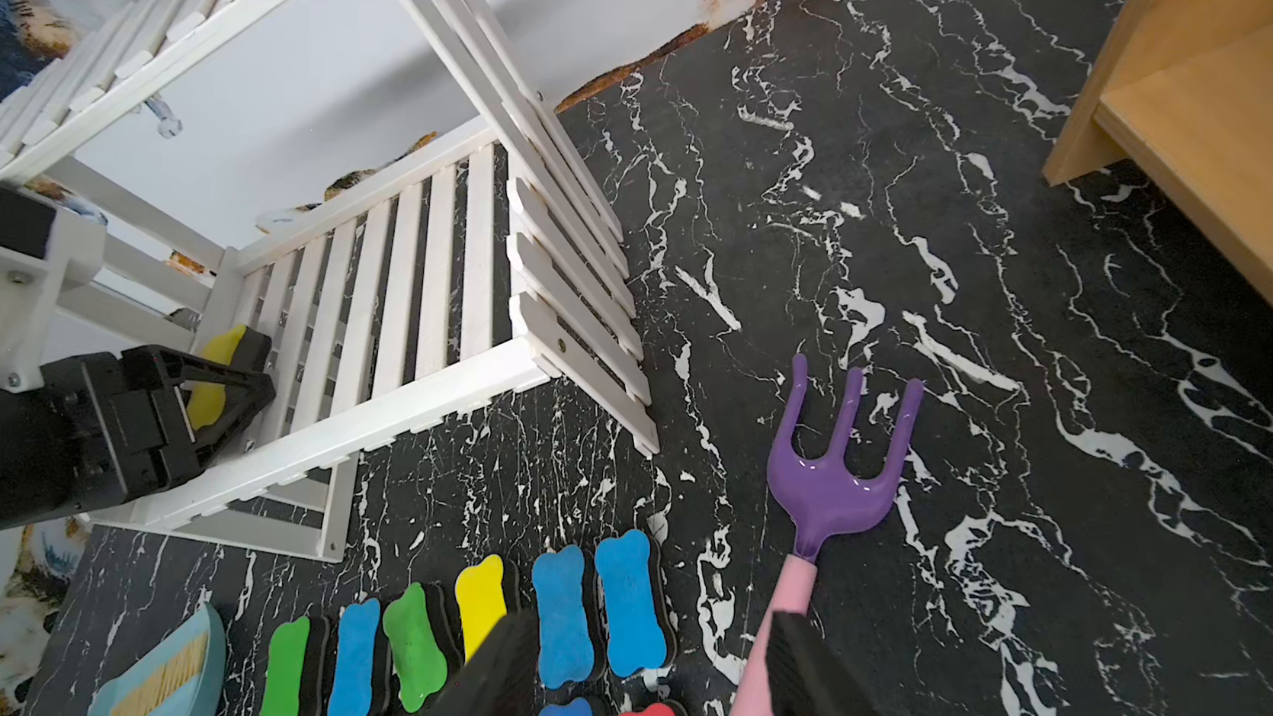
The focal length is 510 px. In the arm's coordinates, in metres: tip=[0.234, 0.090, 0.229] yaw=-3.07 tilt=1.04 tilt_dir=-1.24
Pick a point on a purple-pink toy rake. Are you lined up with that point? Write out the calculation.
Purple-pink toy rake: pixel (835, 503)
Spot straight below the gripper: (818, 657)
Gap right in the picture ≈ 0.021 m
Gap up in the picture ≈ 0.071 m
Picture right, in the arm's axes = (cos(yaw), sin(yaw)) = (cos(-3.07), sin(-3.07)) = (-0.997, -0.072)
Picture up, in the arm's axes = (-sin(yaw), cos(yaw)) = (0.072, -0.997)
Move = gap right × picture right + gap up × picture up = 0.021 × (-0.997, -0.072) + 0.071 × (0.072, -0.997) = (-0.016, -0.072) m
Target = tip + move = (0.234, 0.090) + (-0.016, -0.072) = (0.218, 0.018) m
Length of the move = √((-0.016)² + (-0.072)²) = 0.074 m
Lined up (within 0.02 m)? 0.074 ≥ 0.02, so no
